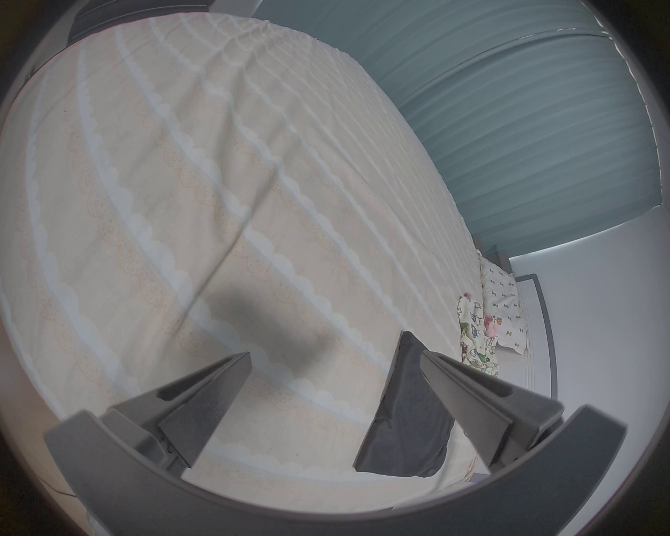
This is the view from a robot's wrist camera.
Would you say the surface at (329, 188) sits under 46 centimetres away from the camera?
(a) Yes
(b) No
a
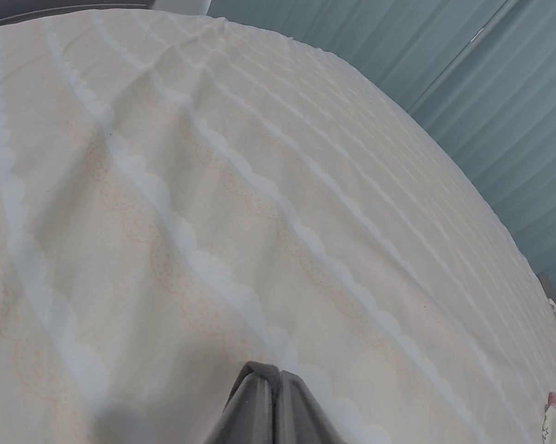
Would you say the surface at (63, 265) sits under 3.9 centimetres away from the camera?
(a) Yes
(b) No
b
